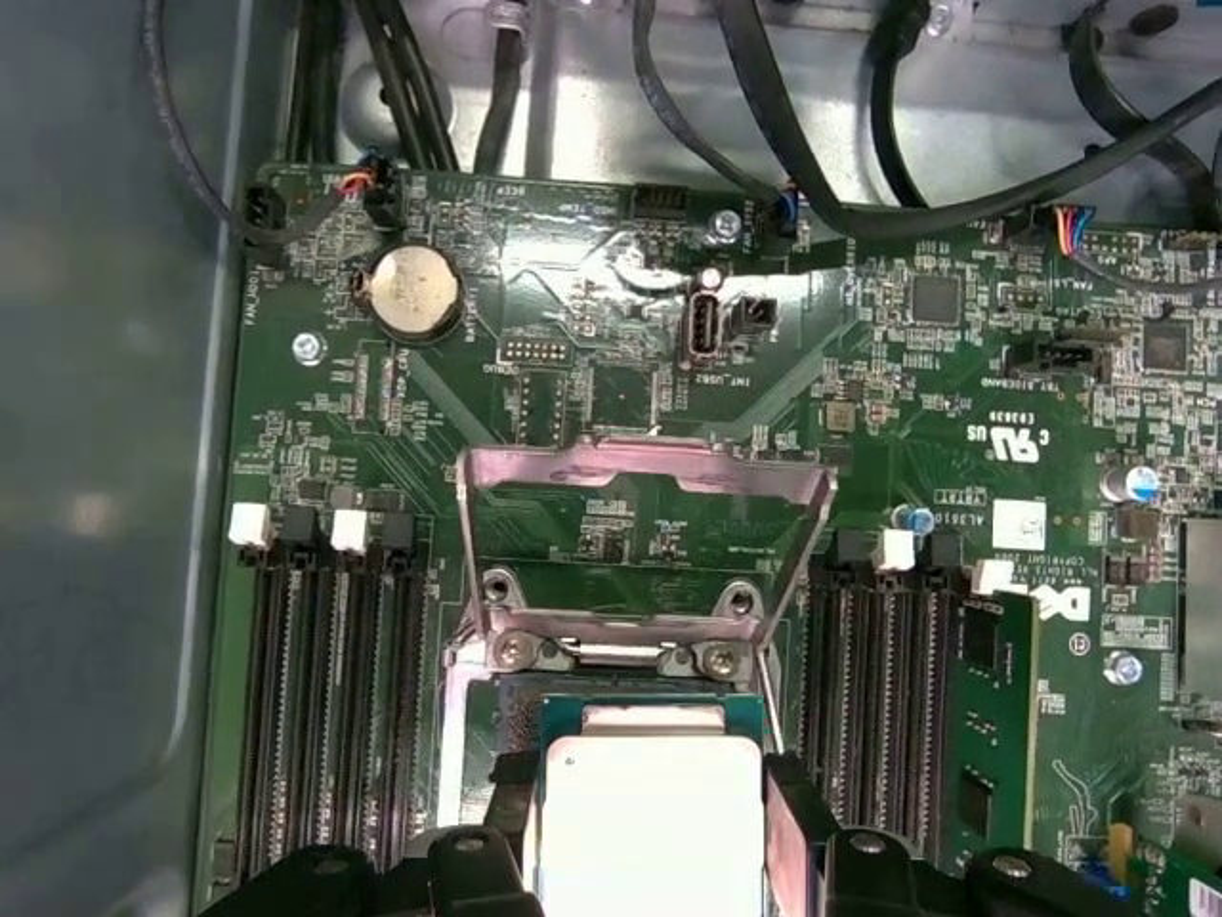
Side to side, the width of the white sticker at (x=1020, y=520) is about 1.3 cm.
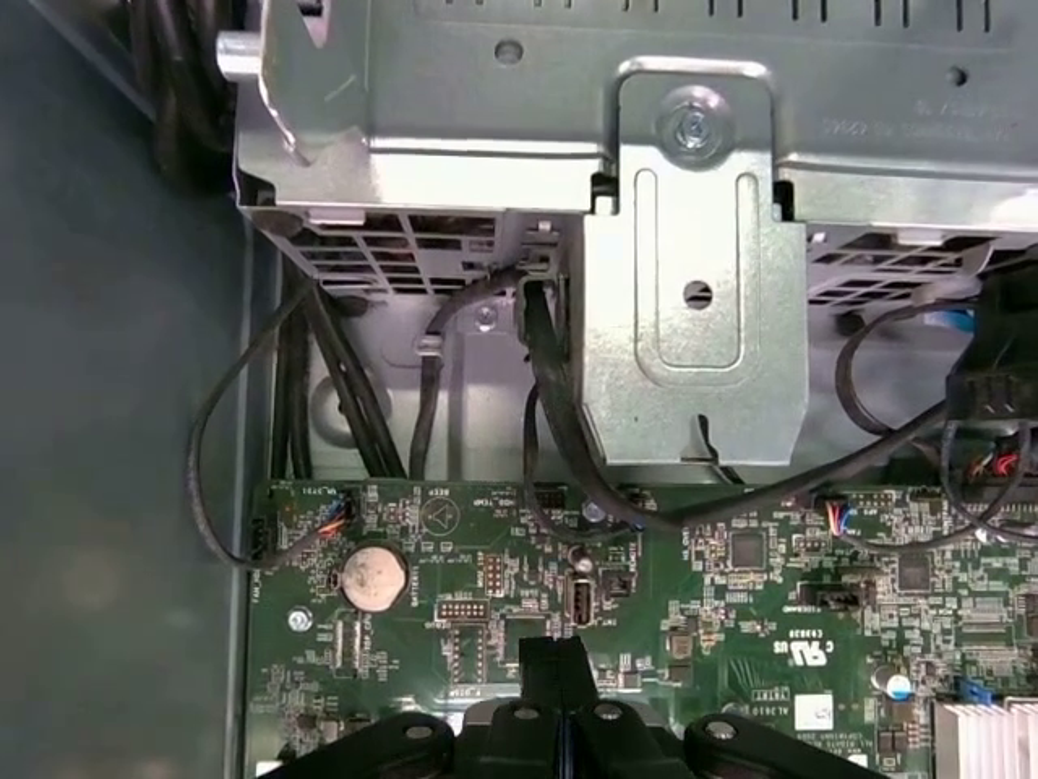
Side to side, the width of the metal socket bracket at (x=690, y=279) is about 4.7 cm.
